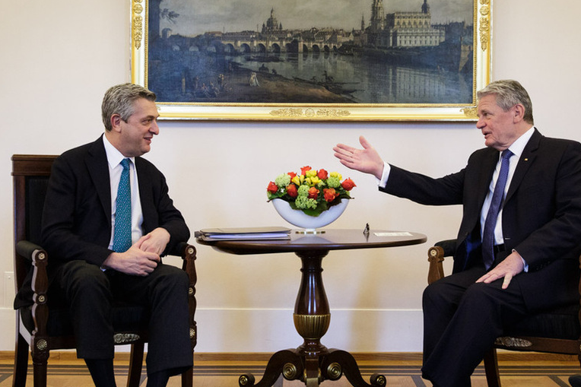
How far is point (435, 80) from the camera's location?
446 cm

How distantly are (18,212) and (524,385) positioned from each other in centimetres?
274

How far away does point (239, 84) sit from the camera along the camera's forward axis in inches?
177

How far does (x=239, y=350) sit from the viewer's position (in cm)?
454

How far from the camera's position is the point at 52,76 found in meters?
4.54

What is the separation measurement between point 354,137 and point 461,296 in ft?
5.43

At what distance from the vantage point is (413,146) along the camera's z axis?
4.53m

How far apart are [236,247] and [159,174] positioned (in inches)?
27.2

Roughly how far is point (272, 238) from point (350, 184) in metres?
0.46

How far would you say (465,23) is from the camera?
4.45 m

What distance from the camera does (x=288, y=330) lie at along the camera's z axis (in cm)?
454

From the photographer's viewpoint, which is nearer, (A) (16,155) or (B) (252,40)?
(A) (16,155)

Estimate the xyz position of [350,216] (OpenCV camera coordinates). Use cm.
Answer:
(38, 14, 458)

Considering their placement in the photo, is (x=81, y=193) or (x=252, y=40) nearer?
(x=81, y=193)

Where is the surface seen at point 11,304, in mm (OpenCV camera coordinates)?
(-1717, 685, 4487)

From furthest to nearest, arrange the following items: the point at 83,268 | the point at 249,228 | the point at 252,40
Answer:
1. the point at 252,40
2. the point at 249,228
3. the point at 83,268

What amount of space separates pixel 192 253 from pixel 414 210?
181cm

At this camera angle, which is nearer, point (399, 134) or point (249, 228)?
point (249, 228)

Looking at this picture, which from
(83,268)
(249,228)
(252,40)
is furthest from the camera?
(252,40)

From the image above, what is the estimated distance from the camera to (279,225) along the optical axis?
456 centimetres

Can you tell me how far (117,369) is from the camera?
14.0 ft

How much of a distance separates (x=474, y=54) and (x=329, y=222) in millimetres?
1687

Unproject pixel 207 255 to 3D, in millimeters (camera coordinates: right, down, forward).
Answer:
(-525, 389, 4572)
